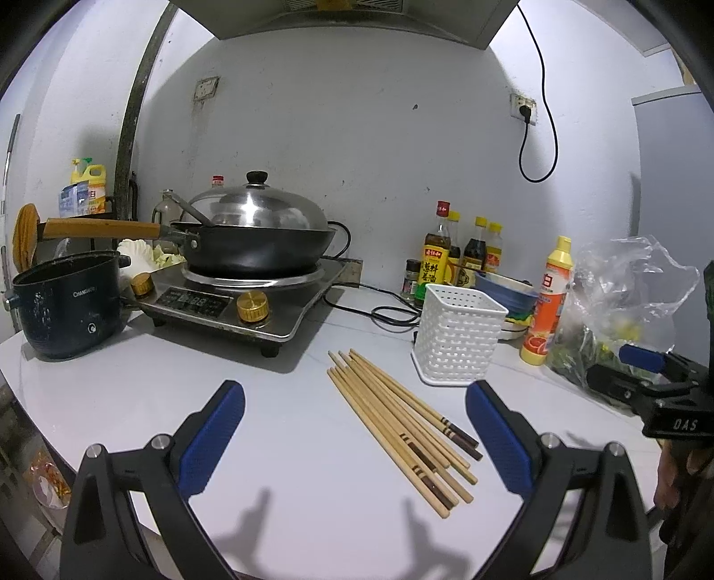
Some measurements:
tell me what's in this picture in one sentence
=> a kitchen counter with a covered wok on an electric cooker, a dark pot, a pile of chopsticks, a plastic basket, some sauce bottles and a clear plastic bag, with gripper jaws in the foreground.
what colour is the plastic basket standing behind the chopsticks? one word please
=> white
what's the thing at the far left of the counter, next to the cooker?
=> it's a dark cooking pot.
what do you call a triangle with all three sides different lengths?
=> it's called a scalene triangle.
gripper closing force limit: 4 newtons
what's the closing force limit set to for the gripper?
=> 4 newtons
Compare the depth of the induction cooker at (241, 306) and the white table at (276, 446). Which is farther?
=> induction cooker
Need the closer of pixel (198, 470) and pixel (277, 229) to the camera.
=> pixel (198, 470)
